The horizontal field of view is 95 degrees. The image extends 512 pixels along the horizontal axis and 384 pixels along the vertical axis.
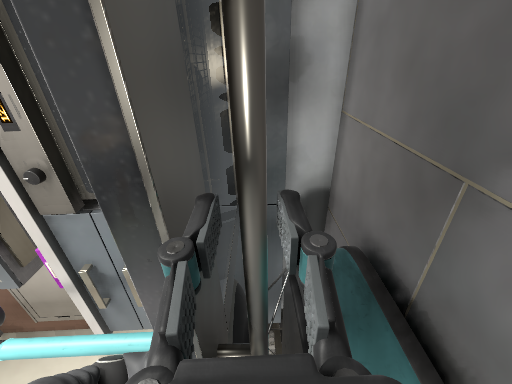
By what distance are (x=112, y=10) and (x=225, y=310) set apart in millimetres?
355

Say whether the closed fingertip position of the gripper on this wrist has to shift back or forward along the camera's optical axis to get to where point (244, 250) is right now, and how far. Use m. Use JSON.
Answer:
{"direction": "forward", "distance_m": 0.056}

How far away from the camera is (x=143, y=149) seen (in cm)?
11.5

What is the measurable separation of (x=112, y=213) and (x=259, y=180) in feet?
0.303

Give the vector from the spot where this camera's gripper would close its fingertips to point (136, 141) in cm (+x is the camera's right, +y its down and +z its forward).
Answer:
(-5.3, -4.2, -2.2)

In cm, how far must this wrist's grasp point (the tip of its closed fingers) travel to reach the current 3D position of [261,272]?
8.4

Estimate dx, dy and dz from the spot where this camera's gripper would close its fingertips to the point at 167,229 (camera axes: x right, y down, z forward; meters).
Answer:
(-0.049, 0.005, 0.005)

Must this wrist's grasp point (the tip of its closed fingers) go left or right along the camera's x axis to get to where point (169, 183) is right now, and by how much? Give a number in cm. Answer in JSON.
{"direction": "left", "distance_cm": 4.9}

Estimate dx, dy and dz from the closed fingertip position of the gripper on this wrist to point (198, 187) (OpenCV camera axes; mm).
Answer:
(-48, -21, 78)

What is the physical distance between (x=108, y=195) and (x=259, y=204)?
9.3cm

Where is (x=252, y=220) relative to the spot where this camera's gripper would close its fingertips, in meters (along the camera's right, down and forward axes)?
(0.002, 0.004, 0.037)

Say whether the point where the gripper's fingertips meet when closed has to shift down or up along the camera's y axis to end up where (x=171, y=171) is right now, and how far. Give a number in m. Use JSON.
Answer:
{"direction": "up", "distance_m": 0.030}

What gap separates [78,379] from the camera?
377mm

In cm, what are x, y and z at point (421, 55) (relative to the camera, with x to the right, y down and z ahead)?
(23.2, -19.2, 33.0)

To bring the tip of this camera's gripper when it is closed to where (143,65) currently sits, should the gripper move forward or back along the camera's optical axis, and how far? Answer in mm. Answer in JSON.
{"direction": "back", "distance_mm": 19}

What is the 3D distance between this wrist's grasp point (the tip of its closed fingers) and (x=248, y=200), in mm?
31

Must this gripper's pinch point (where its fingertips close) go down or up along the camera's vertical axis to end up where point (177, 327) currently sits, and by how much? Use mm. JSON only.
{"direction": "down", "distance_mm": 24}

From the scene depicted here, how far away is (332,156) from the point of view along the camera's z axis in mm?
686

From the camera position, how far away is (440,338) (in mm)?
318

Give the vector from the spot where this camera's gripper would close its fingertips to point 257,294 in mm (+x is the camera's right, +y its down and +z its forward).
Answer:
(6, 76, 78)
